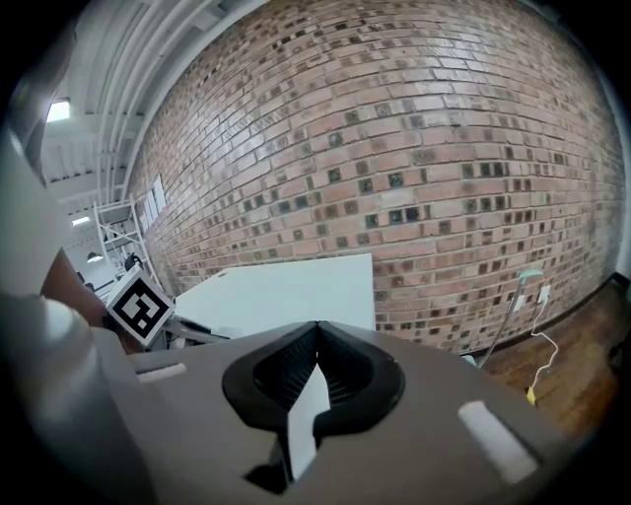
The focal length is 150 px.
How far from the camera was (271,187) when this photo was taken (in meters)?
0.56

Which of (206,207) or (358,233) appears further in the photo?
(206,207)

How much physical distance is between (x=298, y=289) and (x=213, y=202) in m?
0.69

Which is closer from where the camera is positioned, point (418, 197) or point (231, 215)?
point (418, 197)

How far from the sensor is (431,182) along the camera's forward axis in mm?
383

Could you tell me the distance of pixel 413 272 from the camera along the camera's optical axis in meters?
0.49

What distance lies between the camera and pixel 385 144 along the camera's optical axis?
1.291 ft

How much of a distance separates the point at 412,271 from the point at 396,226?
0.18 m

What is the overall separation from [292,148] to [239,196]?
33.4 centimetres

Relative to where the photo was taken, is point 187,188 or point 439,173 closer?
point 439,173

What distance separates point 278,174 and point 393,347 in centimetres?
61.5

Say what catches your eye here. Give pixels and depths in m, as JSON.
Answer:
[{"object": "table", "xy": [287, 291], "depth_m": 0.406}]

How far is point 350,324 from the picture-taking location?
234mm

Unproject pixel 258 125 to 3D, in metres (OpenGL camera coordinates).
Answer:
(-0.244, 0.508, -0.489)

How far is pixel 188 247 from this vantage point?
3.019 feet

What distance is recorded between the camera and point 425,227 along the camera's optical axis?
43.3 cm

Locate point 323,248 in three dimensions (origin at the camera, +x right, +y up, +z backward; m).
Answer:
(0.025, -0.001, -0.577)

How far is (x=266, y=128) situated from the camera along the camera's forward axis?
0.49 m
